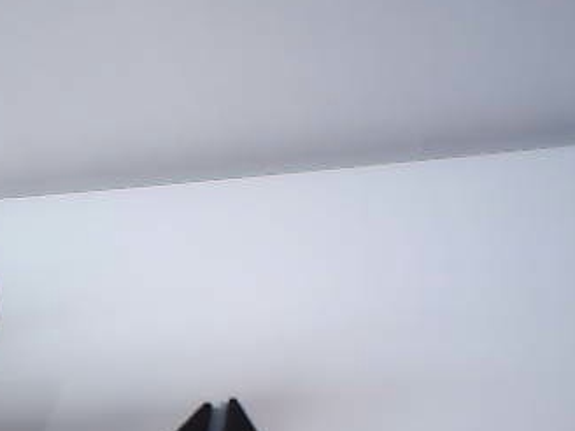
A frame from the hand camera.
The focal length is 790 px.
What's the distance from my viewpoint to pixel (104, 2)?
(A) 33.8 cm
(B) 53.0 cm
B
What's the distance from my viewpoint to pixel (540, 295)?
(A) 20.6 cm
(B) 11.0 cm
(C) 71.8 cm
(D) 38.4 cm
D
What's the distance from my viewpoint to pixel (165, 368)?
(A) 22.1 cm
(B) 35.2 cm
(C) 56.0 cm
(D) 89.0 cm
B
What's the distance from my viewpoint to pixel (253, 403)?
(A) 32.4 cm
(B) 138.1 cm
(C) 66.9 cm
A
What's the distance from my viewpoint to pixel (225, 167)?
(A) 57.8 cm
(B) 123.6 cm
A
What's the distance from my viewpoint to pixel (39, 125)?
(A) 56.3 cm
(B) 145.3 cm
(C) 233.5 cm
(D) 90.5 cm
A
